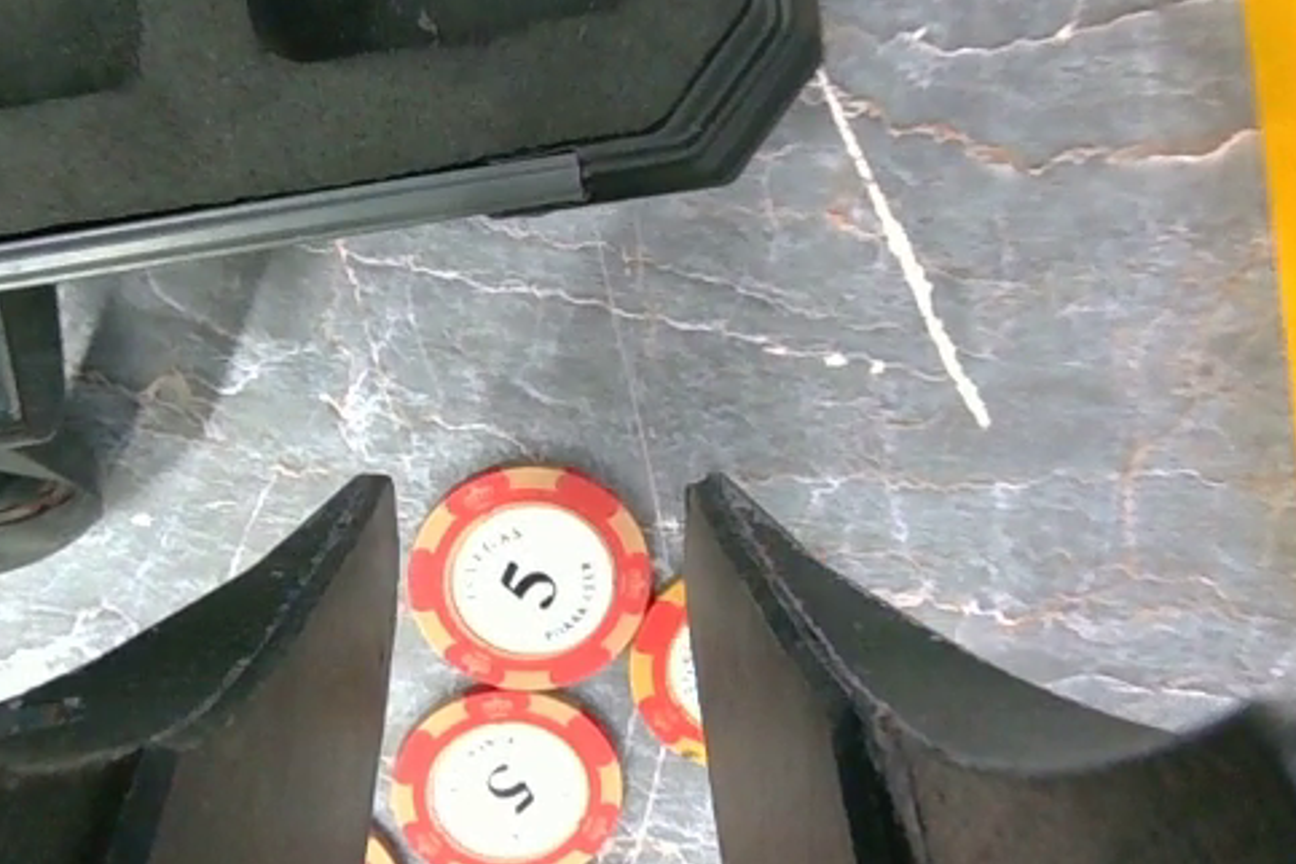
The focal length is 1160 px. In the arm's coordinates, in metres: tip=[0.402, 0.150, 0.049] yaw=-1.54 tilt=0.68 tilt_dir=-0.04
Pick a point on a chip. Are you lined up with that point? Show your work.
Chip: pixel (505, 774)
Spot straight below the gripper: (529, 418)
Offset right in the image: about -0.004 m
Offset up in the image: about -0.064 m
Image right, in the arm's axes = (cos(yaw), sin(yaw)) = (cos(-1.54), sin(-1.54)) = (0.031, -1.000)
Image up, in the arm's axes = (-sin(yaw), cos(yaw)) = (1.000, 0.031)
Move = offset right * image right + offset up * image up = -0.004 * (0.031, -1.000) + (-0.064) * (1.000, 0.031) = (-0.064, 0.002) m
New position = tip + move = (0.402, 0.150) + (-0.064, 0.002) = (0.338, 0.152) m
Length of the move = sqrt((-0.064)^2 + 0.002^2) = 0.064 m
Lined up (within 0.02 m)? 0.064 >= 0.02, so no
